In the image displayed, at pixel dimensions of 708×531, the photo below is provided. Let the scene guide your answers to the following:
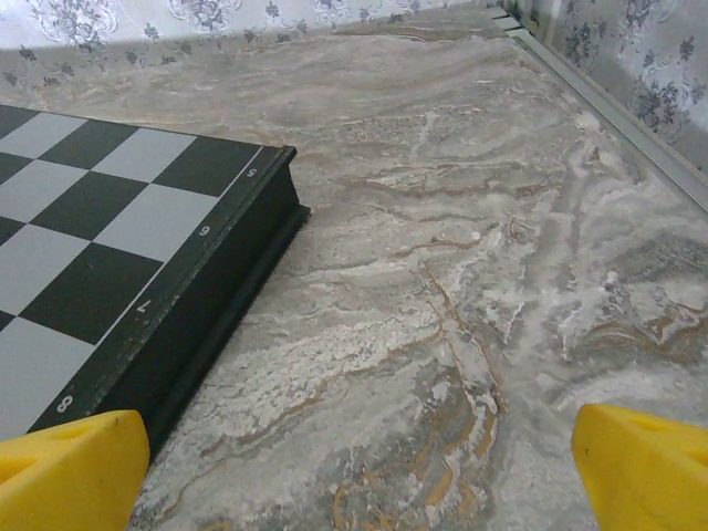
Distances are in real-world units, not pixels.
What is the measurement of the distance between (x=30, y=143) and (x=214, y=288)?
16.1 cm

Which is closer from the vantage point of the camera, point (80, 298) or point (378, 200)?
point (80, 298)

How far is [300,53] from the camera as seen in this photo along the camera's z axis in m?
0.377

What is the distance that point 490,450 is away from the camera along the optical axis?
0.501ft

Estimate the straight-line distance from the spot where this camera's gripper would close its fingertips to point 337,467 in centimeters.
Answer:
7.2

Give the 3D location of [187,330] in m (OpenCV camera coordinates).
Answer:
(-0.065, 0.025, 0.167)

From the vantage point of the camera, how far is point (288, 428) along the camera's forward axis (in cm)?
16.5

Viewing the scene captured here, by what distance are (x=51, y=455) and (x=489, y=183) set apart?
228 mm

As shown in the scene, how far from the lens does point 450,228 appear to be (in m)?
0.224

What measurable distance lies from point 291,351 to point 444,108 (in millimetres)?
203

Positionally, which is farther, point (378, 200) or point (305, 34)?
point (305, 34)

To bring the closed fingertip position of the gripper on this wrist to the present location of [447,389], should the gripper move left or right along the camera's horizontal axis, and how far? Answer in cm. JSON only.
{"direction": "right", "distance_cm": 3.5}

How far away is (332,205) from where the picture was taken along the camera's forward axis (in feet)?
0.802

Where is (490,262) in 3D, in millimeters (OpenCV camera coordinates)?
(65, -2, 207)

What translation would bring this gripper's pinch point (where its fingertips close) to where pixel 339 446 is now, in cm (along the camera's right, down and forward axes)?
(-0.7, 3.1, 6.5)

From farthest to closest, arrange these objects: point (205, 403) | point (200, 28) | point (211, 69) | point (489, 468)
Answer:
point (200, 28) > point (211, 69) > point (205, 403) > point (489, 468)

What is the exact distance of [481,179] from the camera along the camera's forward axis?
247 mm

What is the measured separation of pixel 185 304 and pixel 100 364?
34mm

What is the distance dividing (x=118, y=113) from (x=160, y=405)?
272 millimetres

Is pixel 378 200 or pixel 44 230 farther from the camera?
pixel 378 200

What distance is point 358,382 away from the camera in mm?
175

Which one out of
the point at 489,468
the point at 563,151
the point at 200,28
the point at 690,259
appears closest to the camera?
the point at 489,468

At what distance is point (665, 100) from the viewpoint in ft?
1.056

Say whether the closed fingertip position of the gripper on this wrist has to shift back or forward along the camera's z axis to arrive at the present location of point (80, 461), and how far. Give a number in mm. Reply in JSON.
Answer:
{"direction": "back", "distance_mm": 19}

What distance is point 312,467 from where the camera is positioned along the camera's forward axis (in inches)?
6.11

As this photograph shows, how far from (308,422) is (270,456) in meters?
0.018

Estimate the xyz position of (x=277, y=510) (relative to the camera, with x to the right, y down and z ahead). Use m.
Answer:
(-0.027, 0.084, 0.147)
